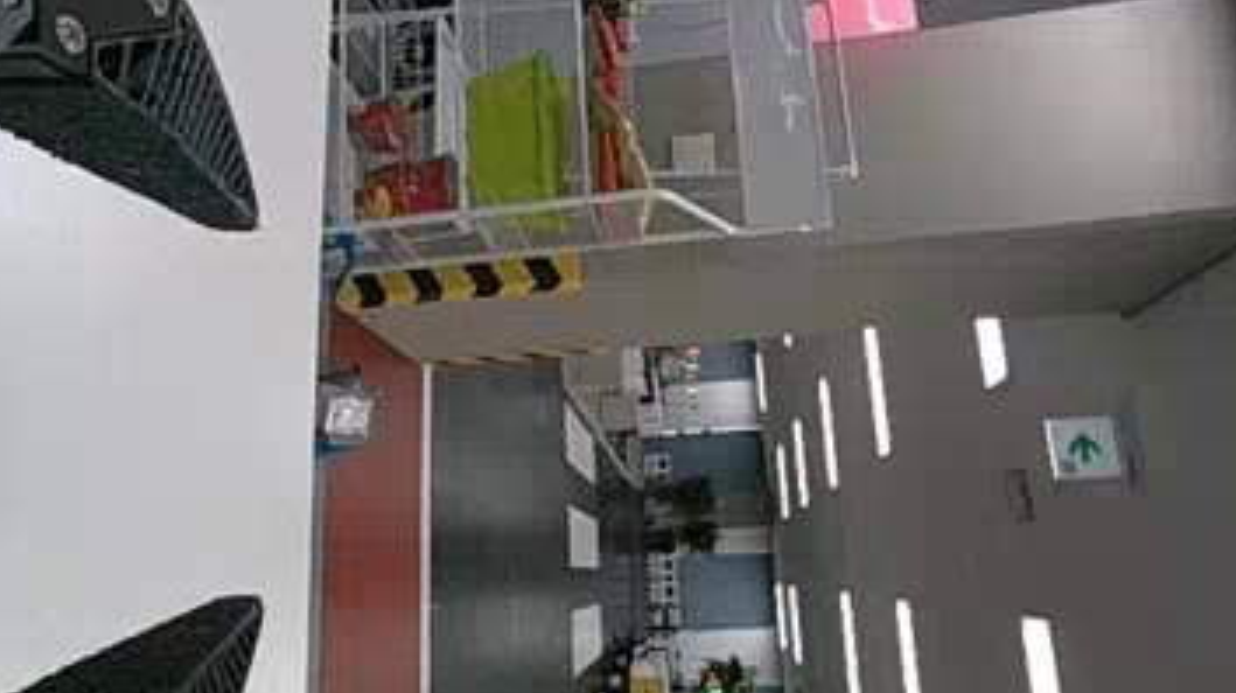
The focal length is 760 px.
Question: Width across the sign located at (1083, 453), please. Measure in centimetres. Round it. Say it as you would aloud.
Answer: Twenty-five centimetres.

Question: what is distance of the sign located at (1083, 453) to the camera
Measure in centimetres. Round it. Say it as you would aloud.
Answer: Two hundred eighty-two centimetres.

